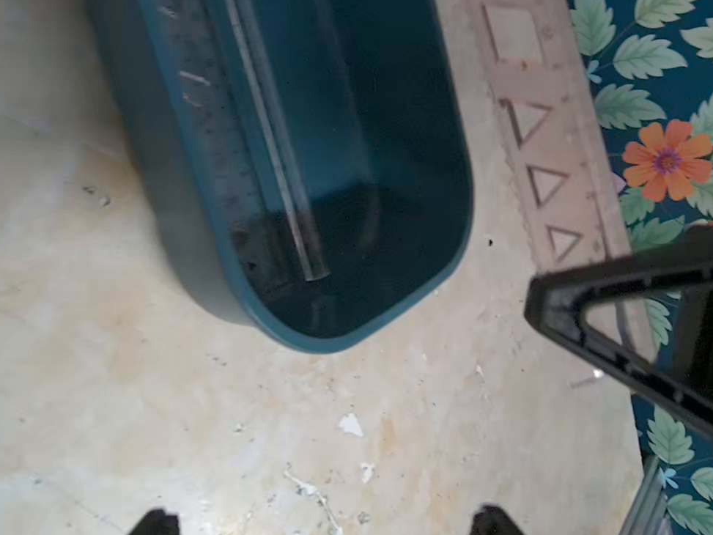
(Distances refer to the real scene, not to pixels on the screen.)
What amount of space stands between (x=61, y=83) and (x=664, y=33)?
0.618m

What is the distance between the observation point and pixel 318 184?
0.904ft

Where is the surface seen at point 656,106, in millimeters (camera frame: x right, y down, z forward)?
(348, -176, 585)

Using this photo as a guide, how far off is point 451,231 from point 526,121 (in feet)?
0.950

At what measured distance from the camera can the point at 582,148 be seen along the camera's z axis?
0.609 m

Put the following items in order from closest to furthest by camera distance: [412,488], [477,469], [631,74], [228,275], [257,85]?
1. [228,275]
2. [257,85]
3. [412,488]
4. [477,469]
5. [631,74]

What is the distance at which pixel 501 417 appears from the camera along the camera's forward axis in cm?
41.1

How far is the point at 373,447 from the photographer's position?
299 millimetres

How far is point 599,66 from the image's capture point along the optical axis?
0.610 metres

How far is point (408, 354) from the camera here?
12.98 inches

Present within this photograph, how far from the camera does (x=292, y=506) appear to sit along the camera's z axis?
0.253 m

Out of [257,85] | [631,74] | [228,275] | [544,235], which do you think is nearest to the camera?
[228,275]

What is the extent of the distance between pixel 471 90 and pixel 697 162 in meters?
0.330

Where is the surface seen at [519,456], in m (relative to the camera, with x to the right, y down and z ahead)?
(0.137, 0.150, 0.429)

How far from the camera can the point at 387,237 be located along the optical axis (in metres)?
0.286

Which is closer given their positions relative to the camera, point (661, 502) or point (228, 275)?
point (228, 275)

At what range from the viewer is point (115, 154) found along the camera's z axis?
0.199 m

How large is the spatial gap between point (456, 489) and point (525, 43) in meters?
0.412

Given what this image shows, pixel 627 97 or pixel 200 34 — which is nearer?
pixel 200 34

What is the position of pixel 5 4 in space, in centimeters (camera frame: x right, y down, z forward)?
(-13.1, -9.2, 17.4)

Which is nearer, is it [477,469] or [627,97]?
[477,469]

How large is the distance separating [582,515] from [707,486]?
278mm

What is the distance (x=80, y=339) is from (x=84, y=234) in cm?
3.8
